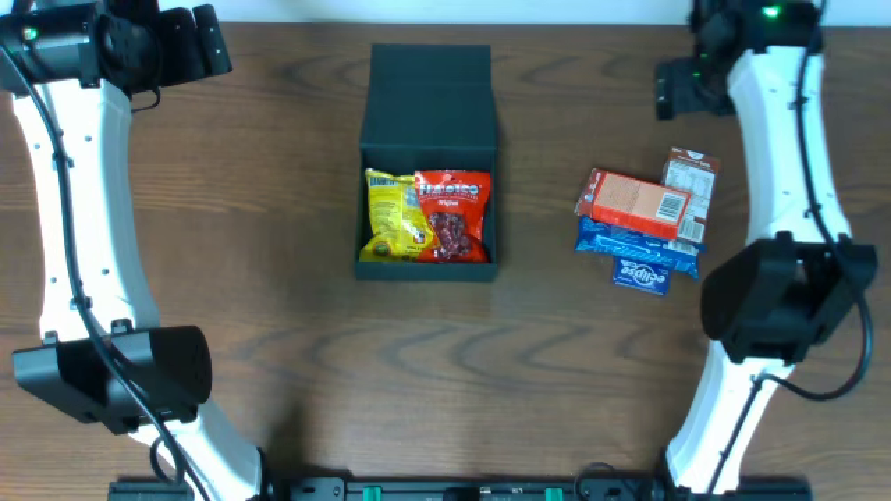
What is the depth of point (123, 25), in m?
0.49
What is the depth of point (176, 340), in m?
0.47
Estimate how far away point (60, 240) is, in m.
0.43
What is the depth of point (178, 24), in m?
0.61
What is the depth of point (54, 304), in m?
0.42
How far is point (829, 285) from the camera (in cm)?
52.7
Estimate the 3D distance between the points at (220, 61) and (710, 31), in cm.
47.5
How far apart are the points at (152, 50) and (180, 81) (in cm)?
5.5
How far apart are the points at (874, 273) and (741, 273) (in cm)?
9.2
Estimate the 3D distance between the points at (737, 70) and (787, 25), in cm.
5.2
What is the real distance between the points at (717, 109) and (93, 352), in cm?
67.7
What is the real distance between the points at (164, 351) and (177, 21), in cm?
33.9
